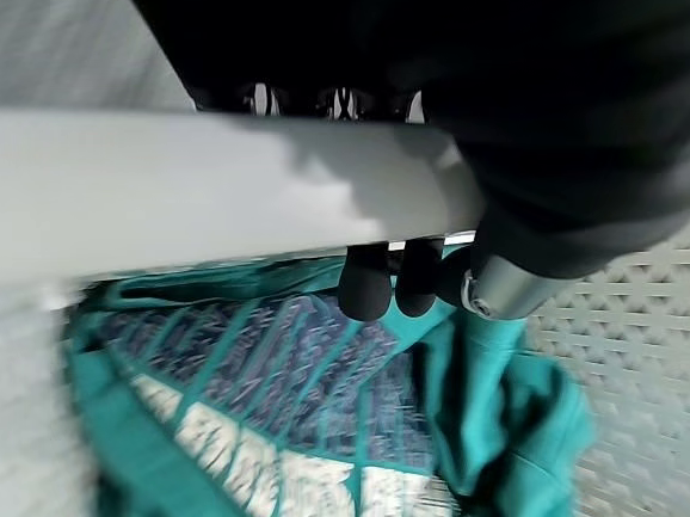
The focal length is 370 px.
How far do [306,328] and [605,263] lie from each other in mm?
127

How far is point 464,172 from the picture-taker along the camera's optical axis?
2.86 inches

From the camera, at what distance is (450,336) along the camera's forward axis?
207 millimetres

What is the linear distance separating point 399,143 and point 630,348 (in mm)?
201

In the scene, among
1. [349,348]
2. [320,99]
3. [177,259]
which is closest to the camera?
[177,259]

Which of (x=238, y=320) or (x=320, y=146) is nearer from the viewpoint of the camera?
(x=320, y=146)

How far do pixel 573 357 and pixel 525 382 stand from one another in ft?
0.104

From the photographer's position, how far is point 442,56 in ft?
0.173

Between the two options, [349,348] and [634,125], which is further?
[349,348]

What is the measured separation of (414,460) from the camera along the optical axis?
0.645ft

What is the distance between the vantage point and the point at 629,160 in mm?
48

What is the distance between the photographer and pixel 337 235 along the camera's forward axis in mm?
65

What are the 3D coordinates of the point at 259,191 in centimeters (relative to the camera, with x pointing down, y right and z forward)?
(-0.9, -1.2, 5.4)

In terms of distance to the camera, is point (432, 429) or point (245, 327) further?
point (432, 429)

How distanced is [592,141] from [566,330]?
0.204 metres

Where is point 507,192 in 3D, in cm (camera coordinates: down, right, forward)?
(-1.1, 2.8, 6.4)

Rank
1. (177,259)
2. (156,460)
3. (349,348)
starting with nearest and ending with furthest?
(177,259)
(156,460)
(349,348)

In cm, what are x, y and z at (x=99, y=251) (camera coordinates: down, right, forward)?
(-0.1, -3.2, 5.1)

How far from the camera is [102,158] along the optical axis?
0.148 feet

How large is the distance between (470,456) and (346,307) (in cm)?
13.9

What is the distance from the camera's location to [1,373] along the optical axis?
0.118 m

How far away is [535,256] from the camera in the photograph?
0.070 m

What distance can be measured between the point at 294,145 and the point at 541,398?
226 millimetres
